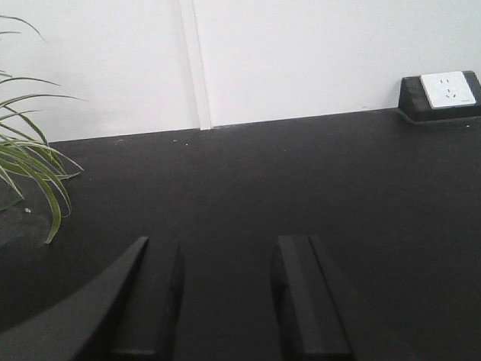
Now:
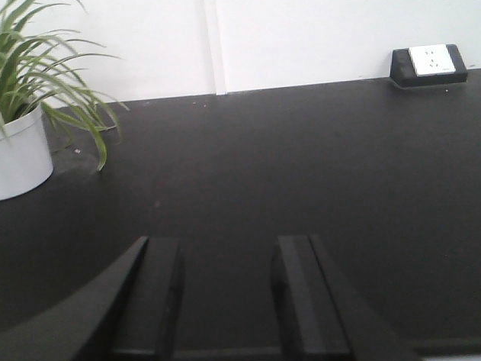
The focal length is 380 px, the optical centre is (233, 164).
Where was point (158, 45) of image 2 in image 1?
[132, 74]
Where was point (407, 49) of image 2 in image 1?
[419, 78]
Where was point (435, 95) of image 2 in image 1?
[456, 132]
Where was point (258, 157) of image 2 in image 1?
[250, 223]
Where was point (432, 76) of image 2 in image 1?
[449, 109]
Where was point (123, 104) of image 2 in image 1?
[91, 142]
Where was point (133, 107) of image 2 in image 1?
[103, 145]
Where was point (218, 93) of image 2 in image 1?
[202, 128]
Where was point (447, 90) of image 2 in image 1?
[467, 125]
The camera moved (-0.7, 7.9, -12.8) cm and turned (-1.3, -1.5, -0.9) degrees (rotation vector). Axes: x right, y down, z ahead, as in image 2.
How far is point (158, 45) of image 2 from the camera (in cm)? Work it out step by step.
In image 1: (132, 74)
Lens distortion: small
Without the rotation = (132, 74) rotated by (1.3, 1.5, 0.9) degrees = (144, 64)
Shift in y = 64 - 45 = 19 px
Pixels from centre = 64 - 164 = -100 px
Depth = (focal length * move down - pixels from centre * move ahead) / shift = (380 * 7.9 - (-100) * (-12.8)) / 19 = (3002 - 1280) / 19 = 1722 / 19 = 90.6 cm
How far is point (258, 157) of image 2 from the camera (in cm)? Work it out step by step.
In image 1: (250, 223)
Lens distortion: small
Without the rotation = (250, 223) rotated by (1.3, 1.5, 0.9) degrees = (259, 215)
Shift in y = 215 - 157 = 58 px
Pixels from centre = 215 - 164 = 51 px
Depth = (focal length * move down - pixels from centre * move ahead) / shift = (380 * 7.9 - 51 * (-12.8)) / 58 = (3002 - (-652.8)) / 58 = 3654.8 / 58 = 63.0 cm
